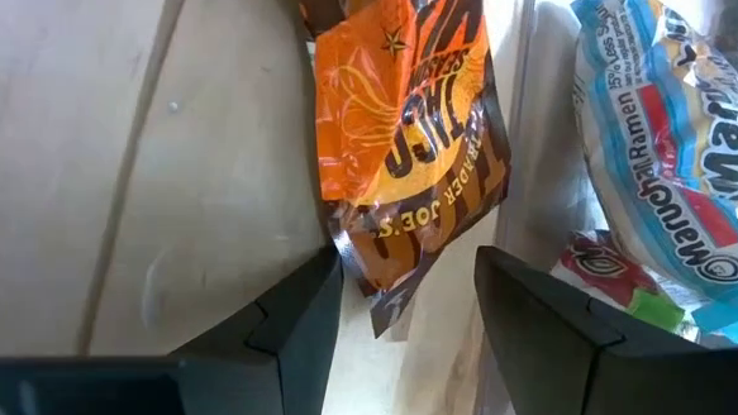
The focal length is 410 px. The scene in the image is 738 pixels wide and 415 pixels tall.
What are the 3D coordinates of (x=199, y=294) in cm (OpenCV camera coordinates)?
(-3.4, 1.7, 8.4)

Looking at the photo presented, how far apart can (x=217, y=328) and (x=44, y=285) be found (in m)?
0.03

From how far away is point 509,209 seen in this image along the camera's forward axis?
14.5 cm

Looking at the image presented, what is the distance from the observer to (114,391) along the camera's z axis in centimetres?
3.6

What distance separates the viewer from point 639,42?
0.409 feet

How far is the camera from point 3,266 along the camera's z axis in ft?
0.21

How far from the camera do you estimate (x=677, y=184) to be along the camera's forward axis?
110mm

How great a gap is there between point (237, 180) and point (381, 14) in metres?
0.04

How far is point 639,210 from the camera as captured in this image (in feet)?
0.38

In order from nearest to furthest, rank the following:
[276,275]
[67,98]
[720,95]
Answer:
[67,98]
[276,275]
[720,95]

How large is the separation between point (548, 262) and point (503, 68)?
7.7 centimetres

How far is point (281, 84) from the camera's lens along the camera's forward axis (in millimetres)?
86

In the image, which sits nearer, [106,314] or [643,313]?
[106,314]

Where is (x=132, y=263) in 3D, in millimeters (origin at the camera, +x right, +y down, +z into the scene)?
(-43, 10, 76)

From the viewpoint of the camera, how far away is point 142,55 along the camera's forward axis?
72 millimetres

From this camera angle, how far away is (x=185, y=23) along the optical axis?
0.07m

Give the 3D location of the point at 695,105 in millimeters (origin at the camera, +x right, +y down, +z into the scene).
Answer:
(94, -29, 114)

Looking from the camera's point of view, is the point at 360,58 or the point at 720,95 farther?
the point at 720,95

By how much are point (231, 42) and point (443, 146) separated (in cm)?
5.2

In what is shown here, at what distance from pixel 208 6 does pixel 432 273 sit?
0.09 metres

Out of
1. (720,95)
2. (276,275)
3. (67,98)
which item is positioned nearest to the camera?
(67,98)

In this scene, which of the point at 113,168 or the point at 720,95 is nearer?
the point at 113,168

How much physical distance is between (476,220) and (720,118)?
0.07 meters
